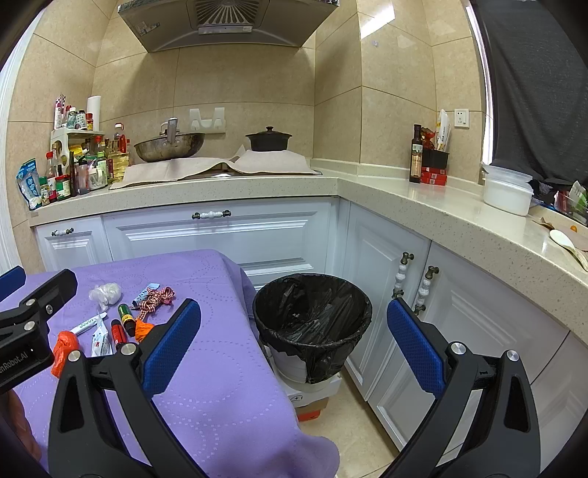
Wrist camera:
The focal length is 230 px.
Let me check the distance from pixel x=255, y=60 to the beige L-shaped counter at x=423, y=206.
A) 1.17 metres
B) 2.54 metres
A

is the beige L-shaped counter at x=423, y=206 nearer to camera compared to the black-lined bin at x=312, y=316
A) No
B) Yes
B

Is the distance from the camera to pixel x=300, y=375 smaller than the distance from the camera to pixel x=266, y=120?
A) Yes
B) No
A

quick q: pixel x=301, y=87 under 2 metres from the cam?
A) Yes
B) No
A

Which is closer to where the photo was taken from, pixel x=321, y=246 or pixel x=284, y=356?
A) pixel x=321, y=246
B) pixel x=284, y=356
B

